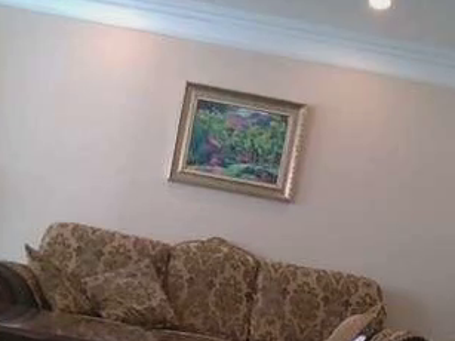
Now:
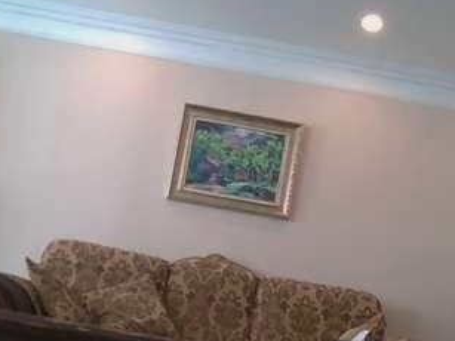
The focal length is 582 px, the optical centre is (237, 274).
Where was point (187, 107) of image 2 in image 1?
[188, 86]
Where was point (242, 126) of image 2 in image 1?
[244, 106]
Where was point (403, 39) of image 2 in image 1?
[412, 17]
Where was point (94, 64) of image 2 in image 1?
[93, 40]
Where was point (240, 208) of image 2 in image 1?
[242, 190]
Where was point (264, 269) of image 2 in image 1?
[265, 253]
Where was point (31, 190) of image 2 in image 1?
[31, 171]
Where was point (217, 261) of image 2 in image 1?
[217, 245]
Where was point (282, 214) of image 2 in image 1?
[283, 197]
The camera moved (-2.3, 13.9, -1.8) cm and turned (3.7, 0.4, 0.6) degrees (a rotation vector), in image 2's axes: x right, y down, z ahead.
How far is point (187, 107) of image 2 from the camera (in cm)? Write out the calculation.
Same point in image 1: (188, 86)
Lens distortion: small
Without the rotation = (188, 86) rotated by (-3.7, -0.4, -0.6) degrees = (183, 127)
Disparity in y = 127 - 107 = 20 px
Pixels from centre = 127 - 274 = -147 px
Depth = (focal length * move down - pixels from centre * move ahead) / disparity = (582 * 13.9 - (-147) * (-1.8)) / 20 = (8089.8 - 264.6) / 20 = 7825.2 / 20 = 391.3 cm
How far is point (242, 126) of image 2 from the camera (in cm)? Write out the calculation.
Same point in image 1: (244, 106)
Lens distortion: small
Without the rotation = (244, 106) rotated by (-3.7, -0.4, -0.6) degrees = (238, 146)
Disparity in y = 146 - 126 = 20 px
Pixels from centre = 146 - 274 = -128 px
Depth = (focal length * move down - pixels from centre * move ahead) / disparity = (582 * 13.9 - (-128) * (-1.8)) / 20 = (8089.8 - 230.4) / 20 = 7859.4 / 20 = 393.0 cm
